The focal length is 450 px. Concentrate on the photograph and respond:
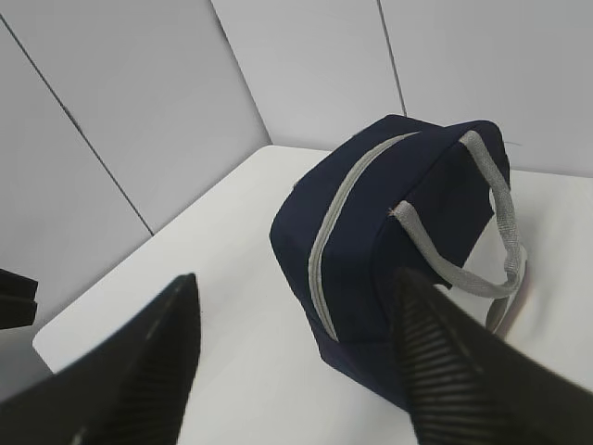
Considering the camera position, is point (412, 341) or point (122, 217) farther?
point (122, 217)

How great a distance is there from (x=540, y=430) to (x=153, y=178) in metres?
0.934

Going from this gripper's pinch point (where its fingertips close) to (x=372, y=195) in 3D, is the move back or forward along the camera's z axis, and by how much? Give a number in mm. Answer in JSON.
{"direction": "forward", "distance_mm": 258}

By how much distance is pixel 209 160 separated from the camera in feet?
3.353

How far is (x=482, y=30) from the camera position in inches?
22.91

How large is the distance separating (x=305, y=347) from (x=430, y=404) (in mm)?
489

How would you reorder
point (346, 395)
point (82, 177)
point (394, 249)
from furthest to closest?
point (82, 177)
point (346, 395)
point (394, 249)

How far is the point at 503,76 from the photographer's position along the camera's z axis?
59.9 cm

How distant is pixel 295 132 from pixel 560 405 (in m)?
0.987

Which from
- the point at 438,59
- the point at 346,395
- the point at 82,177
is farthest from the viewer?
the point at 82,177

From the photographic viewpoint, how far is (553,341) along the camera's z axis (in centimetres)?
44.8

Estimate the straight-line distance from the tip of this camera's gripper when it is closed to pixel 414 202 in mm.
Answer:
263

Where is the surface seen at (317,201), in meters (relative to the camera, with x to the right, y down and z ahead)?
(0.017, -0.004, 0.414)

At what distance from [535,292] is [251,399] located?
34.0 cm

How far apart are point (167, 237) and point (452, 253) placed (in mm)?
663

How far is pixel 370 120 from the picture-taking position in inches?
32.62

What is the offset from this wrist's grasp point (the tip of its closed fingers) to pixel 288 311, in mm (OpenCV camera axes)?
(-12, 119, 501)

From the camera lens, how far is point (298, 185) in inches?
17.60

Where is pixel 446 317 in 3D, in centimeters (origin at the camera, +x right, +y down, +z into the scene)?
(3.0, 2.2, 9.2)

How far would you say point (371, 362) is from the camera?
42.1 cm

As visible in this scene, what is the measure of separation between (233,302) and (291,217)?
30.6 centimetres

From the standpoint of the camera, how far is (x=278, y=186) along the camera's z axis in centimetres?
91.7

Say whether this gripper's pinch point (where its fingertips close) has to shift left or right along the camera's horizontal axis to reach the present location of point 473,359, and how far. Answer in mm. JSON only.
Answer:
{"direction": "right", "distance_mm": 31}

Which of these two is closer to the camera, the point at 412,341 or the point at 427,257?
the point at 412,341

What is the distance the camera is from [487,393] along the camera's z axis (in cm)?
6.8

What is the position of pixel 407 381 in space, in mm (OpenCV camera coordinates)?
(25, 41, 106)
